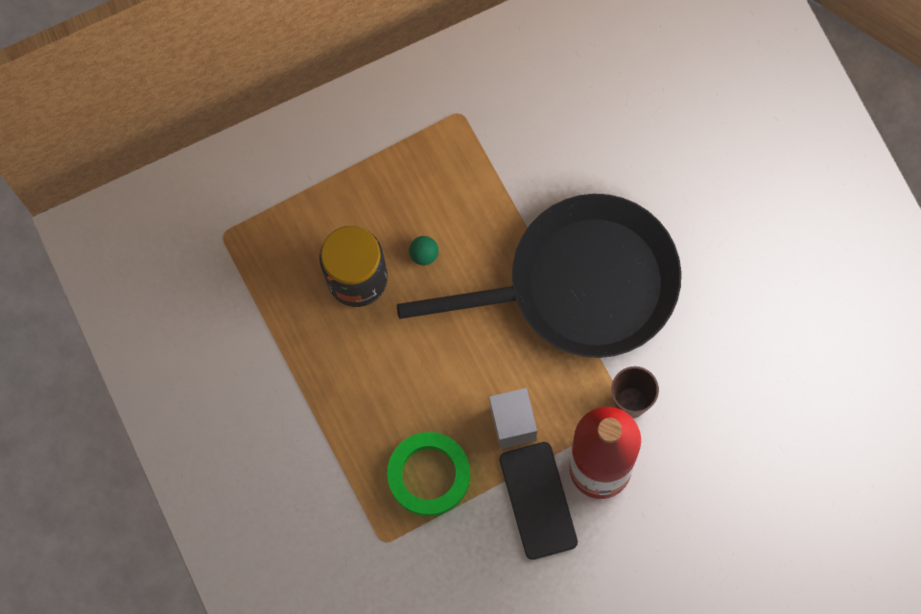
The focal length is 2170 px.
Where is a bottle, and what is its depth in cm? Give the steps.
Pixel: (604, 452)
Edge pixels: (573, 442), (634, 463)
Apparent size = sqrt((634 - 573)^2 + (463 - 442)^2) = 65 px
True size: about 8.4 cm
Depth = focal length * true size / apparent size = 2170 * 8.4 / 65 = 280.4 cm
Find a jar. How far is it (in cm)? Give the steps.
Pixel: (353, 266)
Edge pixels: (324, 276), (383, 256)
Apparent size = sqrt((383 - 324)^2 + (276 - 256)^2) = 62 px
True size: about 8.6 cm
Depth = focal length * true size / apparent size = 2170 * 8.6 / 62 = 301.0 cm
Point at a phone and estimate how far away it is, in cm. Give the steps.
Pixel: (538, 501)
Edge pixels: (524, 447), (553, 554)
Apparent size = sqrt((553 - 524)^2 + (554 - 447)^2) = 111 px
True size: about 15.5 cm
Depth = focal length * true size / apparent size = 2170 * 15.5 / 111 = 303.0 cm
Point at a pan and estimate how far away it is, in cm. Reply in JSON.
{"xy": [585, 277], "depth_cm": 311.8}
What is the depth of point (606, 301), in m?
3.109
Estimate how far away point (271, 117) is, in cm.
319.0
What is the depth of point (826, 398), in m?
3.075
